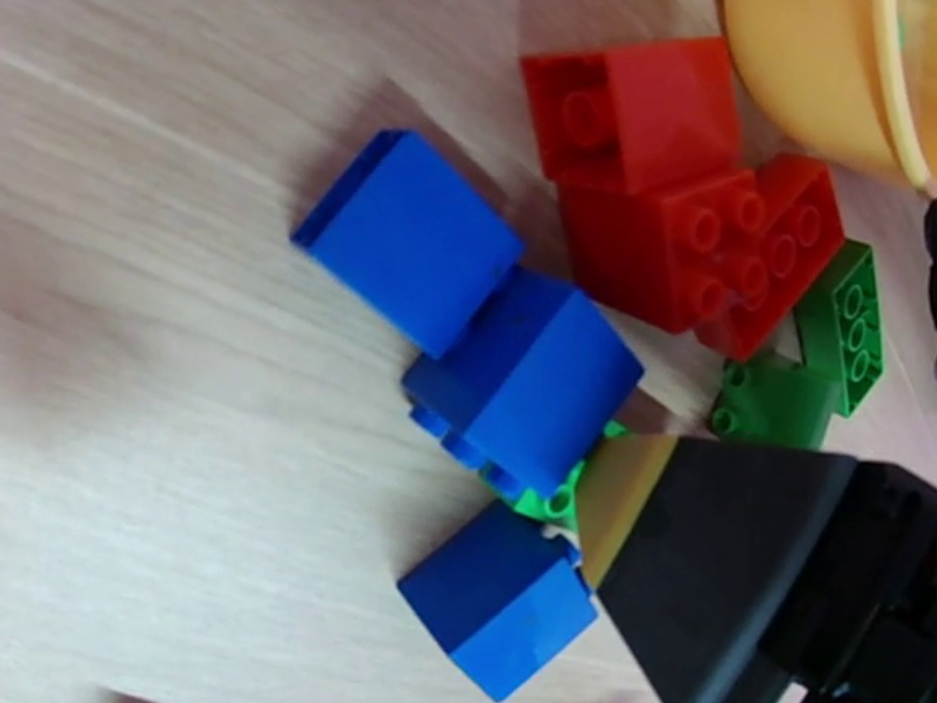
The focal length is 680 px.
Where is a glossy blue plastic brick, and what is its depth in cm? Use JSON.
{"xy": [500, 593], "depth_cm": 16.4}
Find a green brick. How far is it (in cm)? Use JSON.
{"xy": [837, 317], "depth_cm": 20.4}
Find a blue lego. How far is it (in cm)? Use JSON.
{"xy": [401, 228], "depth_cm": 12.8}
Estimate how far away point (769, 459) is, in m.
0.115
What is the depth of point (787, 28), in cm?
13.4
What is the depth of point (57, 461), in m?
0.126
